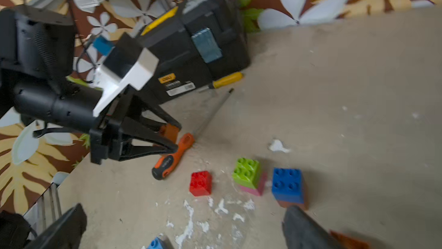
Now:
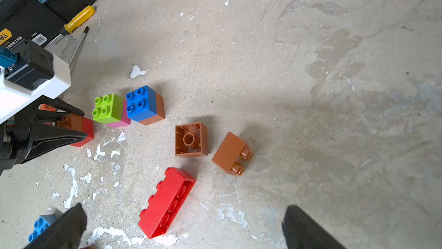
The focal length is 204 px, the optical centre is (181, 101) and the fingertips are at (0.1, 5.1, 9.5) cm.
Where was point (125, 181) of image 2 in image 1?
out of view
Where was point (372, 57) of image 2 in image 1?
out of view
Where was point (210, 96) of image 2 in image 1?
[378, 215]
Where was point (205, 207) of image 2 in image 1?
out of view
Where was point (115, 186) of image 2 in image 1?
out of view
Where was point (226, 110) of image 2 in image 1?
[403, 243]
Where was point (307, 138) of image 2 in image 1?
out of view
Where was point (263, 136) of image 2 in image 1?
out of view
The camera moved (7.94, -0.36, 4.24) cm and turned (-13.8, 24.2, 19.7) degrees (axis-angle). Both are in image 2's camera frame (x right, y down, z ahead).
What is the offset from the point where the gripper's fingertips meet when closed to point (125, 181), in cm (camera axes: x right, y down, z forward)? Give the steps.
Match in image 1: out of view, so can't triangulate
Depth ~ 26.6 cm
Right of the camera ~ -7.4 cm
Down from the camera ~ 9.6 cm
Offset = (right, down, depth) - fingertips = (-7.4, 9.6, 26.6) - (0.1, 5.1, 9.5) = (-7.5, 4.5, 17.1) cm
Between the fingers? no
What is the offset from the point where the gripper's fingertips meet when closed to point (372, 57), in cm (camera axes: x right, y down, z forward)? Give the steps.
Match in image 1: out of view, so can't triangulate
Depth ~ 19.3 cm
Right of the camera ~ 18.1 cm
Down from the camera ~ -3.9 cm
Offset = (right, down, depth) - fingertips = (18.1, -3.9, 19.3) - (0.1, 5.1, 9.5) = (18.0, -9.0, 9.8) cm
Between the fingers? no
